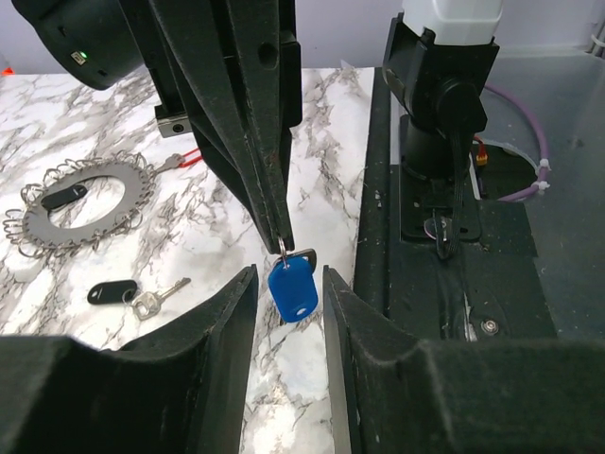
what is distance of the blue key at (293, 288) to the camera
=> 17 centimetres
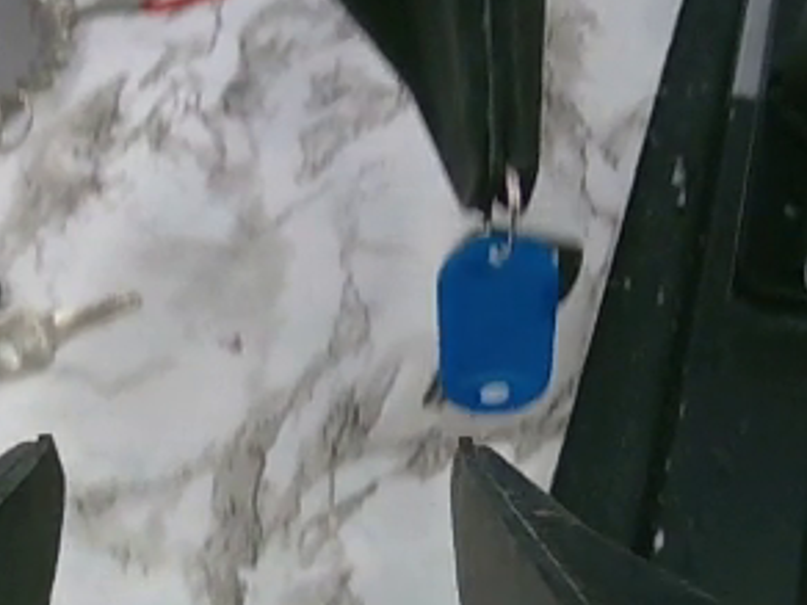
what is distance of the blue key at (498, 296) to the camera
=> 19 centimetres
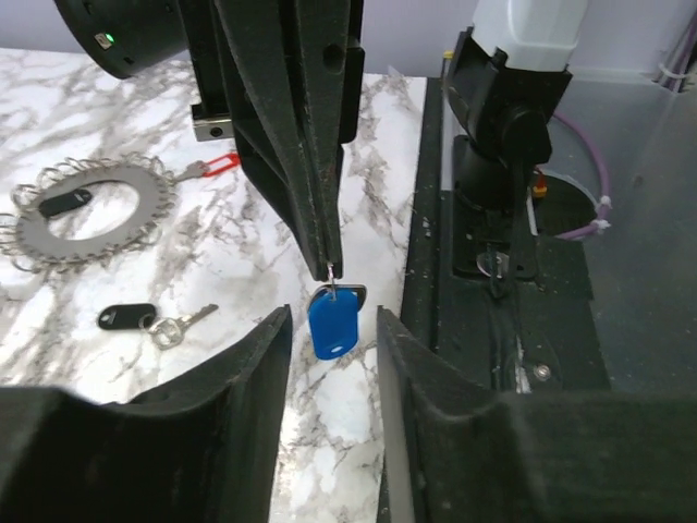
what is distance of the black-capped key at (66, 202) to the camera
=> 42 centimetres
